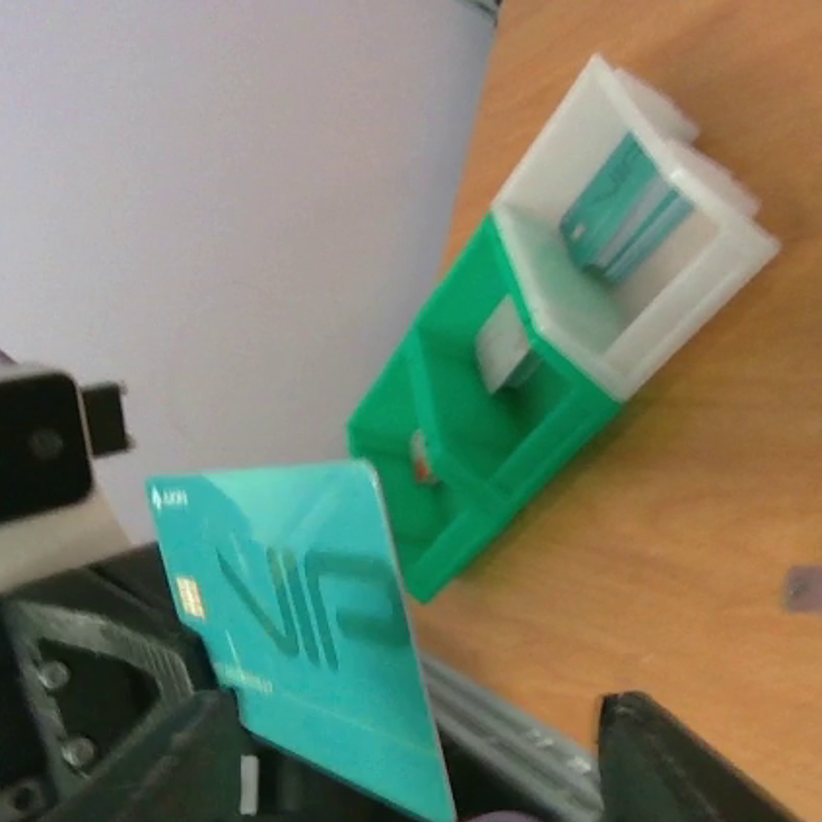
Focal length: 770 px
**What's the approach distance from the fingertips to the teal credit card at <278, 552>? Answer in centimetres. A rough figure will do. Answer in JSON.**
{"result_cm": 4}

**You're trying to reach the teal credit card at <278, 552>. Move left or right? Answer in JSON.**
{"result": "left"}

